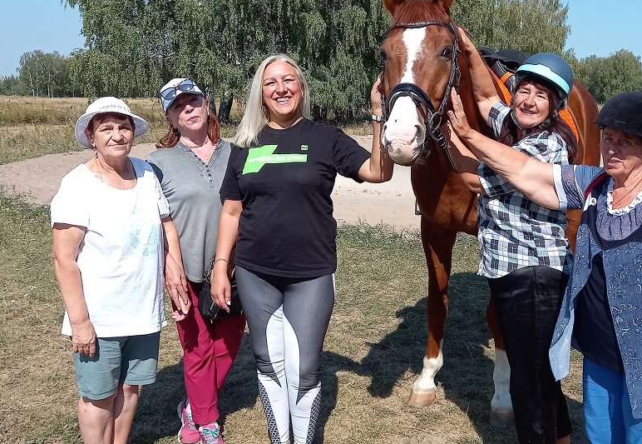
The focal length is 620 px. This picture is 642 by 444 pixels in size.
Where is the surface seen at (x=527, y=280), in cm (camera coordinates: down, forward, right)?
(25, 256, 88)

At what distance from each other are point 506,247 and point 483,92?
35.6 inches

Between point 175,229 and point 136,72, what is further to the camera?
point 136,72

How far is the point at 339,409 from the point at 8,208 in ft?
26.7

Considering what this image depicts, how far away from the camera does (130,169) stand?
3.00 metres

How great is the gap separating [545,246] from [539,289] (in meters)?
0.18

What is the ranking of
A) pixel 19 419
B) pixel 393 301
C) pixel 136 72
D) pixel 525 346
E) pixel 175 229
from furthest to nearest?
pixel 136 72 → pixel 393 301 → pixel 19 419 → pixel 175 229 → pixel 525 346

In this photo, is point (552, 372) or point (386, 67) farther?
point (386, 67)

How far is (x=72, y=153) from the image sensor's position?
1654cm

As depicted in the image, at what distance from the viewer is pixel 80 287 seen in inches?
110

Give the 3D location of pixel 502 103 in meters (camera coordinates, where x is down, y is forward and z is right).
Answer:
(-0.58, 3.01, 0.90)

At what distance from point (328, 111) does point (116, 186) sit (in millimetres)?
21448

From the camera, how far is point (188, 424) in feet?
12.0

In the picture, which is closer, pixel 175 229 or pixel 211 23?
pixel 175 229

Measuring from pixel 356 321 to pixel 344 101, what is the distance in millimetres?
18244

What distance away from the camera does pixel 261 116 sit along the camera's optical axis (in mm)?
3017

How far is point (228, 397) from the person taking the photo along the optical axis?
417cm

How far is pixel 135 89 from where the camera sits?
21886mm

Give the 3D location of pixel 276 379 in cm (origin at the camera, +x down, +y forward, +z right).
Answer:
(77, 301, -21)

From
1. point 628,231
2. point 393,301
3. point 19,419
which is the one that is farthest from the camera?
point 393,301

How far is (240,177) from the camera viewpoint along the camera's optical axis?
2.96m

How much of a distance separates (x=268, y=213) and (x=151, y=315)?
28.4 inches

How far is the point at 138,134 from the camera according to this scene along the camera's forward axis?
9.89 ft
